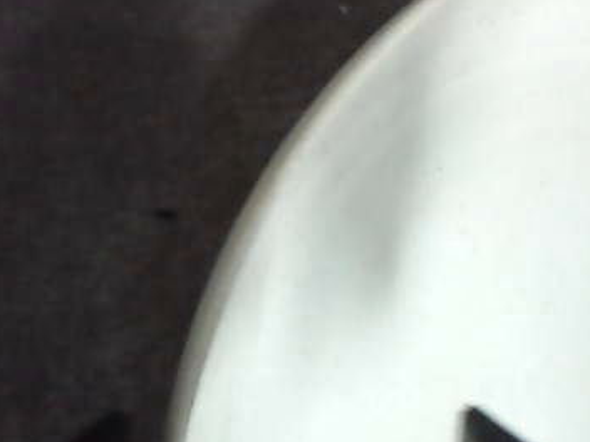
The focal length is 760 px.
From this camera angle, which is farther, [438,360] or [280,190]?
[438,360]

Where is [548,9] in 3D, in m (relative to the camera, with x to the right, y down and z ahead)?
(0.048, -0.040, 0.145)

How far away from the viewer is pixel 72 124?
0.403ft

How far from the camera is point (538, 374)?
0.17 m

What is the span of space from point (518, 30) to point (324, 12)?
1.44 inches

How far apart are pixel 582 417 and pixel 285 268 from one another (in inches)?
3.85

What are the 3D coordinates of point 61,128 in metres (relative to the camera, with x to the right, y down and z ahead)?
(-0.037, -0.015, 0.122)

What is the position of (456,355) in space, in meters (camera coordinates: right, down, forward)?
(0.034, 0.029, 0.161)

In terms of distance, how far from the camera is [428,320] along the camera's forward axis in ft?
0.51

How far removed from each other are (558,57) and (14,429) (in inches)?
4.83

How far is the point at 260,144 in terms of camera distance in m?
0.14

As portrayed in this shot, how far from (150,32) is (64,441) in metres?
0.07

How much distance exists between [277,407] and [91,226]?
0.05 meters

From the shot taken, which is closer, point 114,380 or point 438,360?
point 114,380

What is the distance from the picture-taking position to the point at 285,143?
0.14m

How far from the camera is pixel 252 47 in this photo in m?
0.14

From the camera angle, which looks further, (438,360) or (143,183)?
(438,360)

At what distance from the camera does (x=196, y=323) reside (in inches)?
5.36

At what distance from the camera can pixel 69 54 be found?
0.396 ft

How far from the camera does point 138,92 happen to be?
4.99 inches
